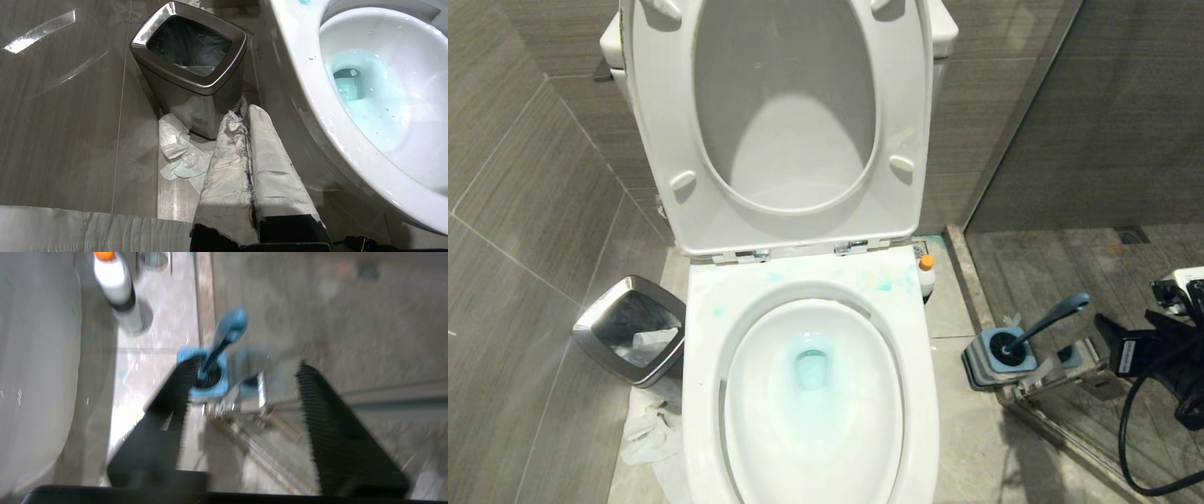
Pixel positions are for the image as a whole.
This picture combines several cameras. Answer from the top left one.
Report the depth value at the bowl at (x=307, y=88). Report lengths in centimetres.
32.4
please estimate depth for the surface at (x=408, y=108)
Report lengths in centimetres.
48.3
is the surface at (x=65, y=125) further away than 60 centimeters from cam
Nope
distance from camera to the surface at (x=19, y=61)? Report lengths in centimetres.
28.3
How much more distant than the surface at (x=420, y=187) is the surface at (x=224, y=72)? Report lengths in centimetres.
22.1
